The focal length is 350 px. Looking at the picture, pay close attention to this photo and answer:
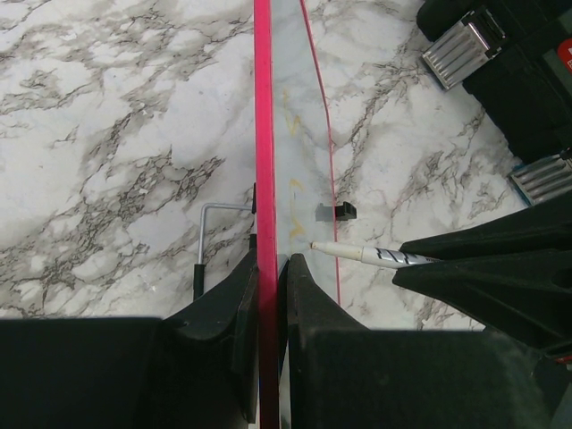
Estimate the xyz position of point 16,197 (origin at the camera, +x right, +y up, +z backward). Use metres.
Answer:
(-0.249, 0.020, -0.317)

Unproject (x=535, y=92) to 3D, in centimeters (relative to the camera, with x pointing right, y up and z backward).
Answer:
(31.6, 16.1, -44.2)

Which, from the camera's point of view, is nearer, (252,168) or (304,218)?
(304,218)

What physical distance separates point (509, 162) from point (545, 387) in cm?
32.0

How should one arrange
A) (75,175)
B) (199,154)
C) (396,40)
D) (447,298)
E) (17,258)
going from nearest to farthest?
1. (447,298)
2. (17,258)
3. (75,175)
4. (199,154)
5. (396,40)

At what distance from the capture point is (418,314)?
42.9 cm

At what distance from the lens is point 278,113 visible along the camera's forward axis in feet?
0.462

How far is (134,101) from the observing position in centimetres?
36.8

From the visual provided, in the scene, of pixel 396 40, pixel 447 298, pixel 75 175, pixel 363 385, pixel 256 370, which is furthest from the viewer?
pixel 396 40

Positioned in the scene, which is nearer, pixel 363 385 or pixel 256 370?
pixel 363 385

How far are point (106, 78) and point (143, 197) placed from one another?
0.133 metres

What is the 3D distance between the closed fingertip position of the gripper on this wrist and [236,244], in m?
0.230

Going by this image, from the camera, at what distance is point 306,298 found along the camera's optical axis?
0.094 meters

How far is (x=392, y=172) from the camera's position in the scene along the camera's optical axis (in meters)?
0.457

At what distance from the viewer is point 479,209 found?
0.493m

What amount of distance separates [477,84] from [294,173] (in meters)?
0.470

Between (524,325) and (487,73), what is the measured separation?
1.400 ft

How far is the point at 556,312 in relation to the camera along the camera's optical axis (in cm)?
16.0

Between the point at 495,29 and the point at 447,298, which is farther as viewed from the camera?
the point at 495,29

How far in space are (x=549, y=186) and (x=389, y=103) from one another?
0.258m

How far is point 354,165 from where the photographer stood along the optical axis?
44.0 centimetres

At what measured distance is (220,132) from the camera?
0.391 meters

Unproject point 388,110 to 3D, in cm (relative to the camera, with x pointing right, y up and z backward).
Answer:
(13.6, 14.7, -47.4)

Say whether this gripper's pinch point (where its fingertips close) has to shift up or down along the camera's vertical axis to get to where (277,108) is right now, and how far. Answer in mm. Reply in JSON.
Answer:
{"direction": "up", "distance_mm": 63}

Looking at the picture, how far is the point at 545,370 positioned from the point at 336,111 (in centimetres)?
44.9

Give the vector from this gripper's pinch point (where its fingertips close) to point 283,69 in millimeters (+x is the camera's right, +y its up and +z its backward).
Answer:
(4, 86, -8)

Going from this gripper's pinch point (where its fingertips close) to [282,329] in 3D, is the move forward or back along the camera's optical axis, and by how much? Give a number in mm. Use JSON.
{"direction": "back", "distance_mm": 31}
